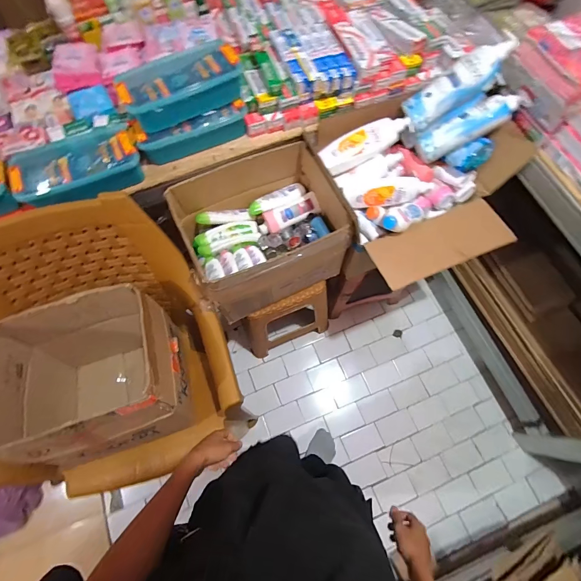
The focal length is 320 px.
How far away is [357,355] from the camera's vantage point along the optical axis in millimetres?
1390

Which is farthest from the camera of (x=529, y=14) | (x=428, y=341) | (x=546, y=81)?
(x=428, y=341)

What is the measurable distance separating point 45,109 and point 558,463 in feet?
6.61

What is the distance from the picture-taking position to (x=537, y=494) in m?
1.18

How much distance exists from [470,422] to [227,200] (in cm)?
123.5

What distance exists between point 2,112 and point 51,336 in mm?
565

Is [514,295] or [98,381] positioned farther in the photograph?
[514,295]

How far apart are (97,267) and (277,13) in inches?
32.03

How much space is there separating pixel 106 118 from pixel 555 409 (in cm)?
155.7

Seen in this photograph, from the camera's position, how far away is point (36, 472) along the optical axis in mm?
824

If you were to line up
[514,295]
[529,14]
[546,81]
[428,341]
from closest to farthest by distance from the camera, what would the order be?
[546,81], [529,14], [514,295], [428,341]

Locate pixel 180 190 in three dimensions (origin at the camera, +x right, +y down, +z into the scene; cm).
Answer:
(-27.4, -24.8, 80.5)

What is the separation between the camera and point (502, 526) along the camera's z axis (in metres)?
1.17

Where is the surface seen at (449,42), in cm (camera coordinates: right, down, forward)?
(39.3, -61.2, 79.7)

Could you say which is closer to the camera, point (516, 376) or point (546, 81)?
point (546, 81)

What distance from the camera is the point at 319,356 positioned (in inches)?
54.99

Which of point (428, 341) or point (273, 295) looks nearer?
point (273, 295)

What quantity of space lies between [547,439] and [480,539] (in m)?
0.43

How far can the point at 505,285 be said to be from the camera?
110.3 cm

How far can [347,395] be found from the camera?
134.5cm

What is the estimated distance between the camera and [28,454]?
0.67m

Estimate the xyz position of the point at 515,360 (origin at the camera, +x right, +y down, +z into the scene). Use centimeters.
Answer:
(80.1, 24.9, 114.7)

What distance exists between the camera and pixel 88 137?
731 millimetres
